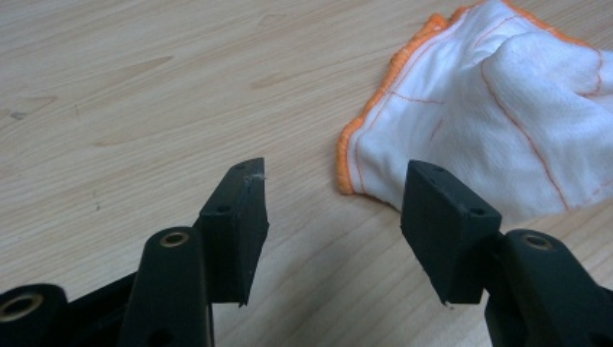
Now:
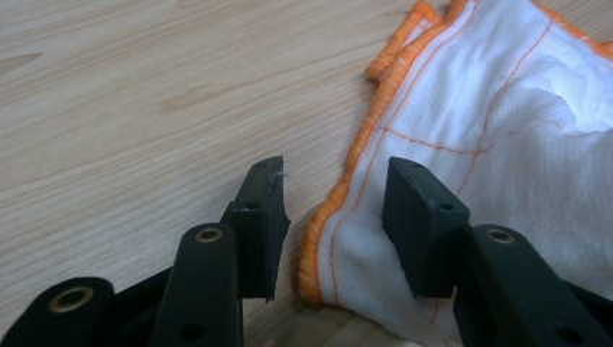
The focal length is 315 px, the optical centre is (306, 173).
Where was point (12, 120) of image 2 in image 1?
[158, 94]
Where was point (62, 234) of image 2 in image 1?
[193, 157]
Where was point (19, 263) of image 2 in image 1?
[169, 172]
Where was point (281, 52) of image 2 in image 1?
[332, 51]
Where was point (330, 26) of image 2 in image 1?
[367, 34]
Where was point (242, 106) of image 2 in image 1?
[305, 85]
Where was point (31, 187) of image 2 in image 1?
[172, 131]
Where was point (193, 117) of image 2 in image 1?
[272, 92]
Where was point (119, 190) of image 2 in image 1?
[226, 133]
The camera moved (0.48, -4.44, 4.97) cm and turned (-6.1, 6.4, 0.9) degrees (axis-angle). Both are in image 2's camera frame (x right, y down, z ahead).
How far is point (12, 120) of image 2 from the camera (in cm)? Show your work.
Match in image 1: (158, 94)
Lens distortion: small
With the camera's turn undone = (158, 94) rotated by (6.1, -6.4, -0.9) degrees = (105, 54)
Disparity in x = 105 − 12 = 93 px
Pixels from centre = 105 − 306 = -201 px
Depth = (focal length × move right − pixels from centre × move ahead) ÷ disparity = (315 × 0.48 − (-201) × 4.97) ÷ 93 = (151.2 − (-998.97)) ÷ 93 = 1150.17 ÷ 93 = 12.4 cm
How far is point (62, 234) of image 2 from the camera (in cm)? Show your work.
Match in image 1: (193, 157)
Lens distortion: small
With the camera's turn undone = (193, 157) rotated by (6.1, -6.4, -0.9) degrees = (149, 124)
Disparity in y = 124 − 234 = -110 px
Pixels from centre = 124 − 173 = -49 px
Depth = (focal length × move down − pixels from centre × move ahead) ÷ disparity = (315 × (-4.44) − (-49) × 4.97) ÷ (-110) = (-1398.6 − (-243.53)) ÷ (-110) = -1155.07 ÷ (-110) = 10.5 cm
